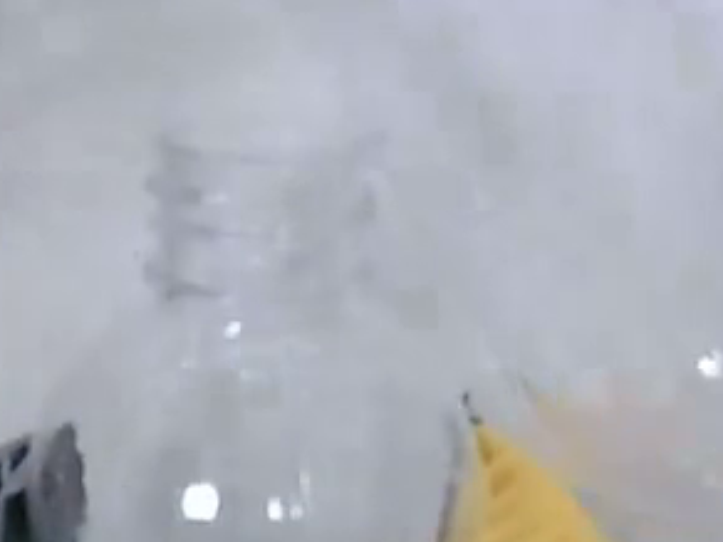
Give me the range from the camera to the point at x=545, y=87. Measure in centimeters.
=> Somewhere near 13.2cm.
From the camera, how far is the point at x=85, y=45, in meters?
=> 0.128m, roughly.
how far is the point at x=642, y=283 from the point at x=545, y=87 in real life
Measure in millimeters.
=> About 27mm.
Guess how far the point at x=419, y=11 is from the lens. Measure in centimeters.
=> It's 12.8cm away.
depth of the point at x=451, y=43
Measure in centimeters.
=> The camera is 12.9cm from the point at x=451, y=43.
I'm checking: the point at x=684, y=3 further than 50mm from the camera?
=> yes
